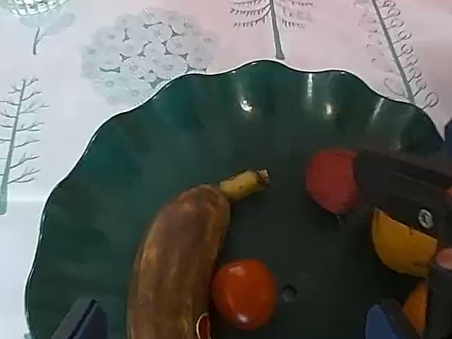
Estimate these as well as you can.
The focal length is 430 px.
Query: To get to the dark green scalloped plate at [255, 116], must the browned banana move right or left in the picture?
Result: Right
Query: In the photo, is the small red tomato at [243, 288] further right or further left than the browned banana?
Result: Right
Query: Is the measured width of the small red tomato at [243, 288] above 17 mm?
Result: Yep
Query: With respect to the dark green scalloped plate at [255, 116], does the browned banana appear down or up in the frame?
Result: Down
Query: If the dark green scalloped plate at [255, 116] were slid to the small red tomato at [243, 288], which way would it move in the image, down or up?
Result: Down
